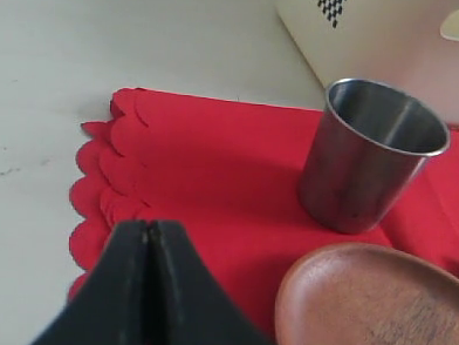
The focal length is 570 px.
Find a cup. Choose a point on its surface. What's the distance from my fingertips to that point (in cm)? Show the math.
Where the fingertips would meet: at (154, 262), depth ≈ 12.0 cm
Cup: at (371, 153), depth ≈ 32.9 cm
Ahead = object depth - fingertip depth = 32.9 - 12.0 = 20.9 cm
Right of the fingertips ≈ 12.6 cm
Down from the fingertips ≈ -0.7 cm
Straight-line distance = √(ahead² + right² + down²) = √(20.9² + 12.6² + (-0.7)²) = 24.4 cm
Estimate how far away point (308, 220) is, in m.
0.374
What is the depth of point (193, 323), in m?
0.079
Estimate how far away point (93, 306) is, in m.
0.082
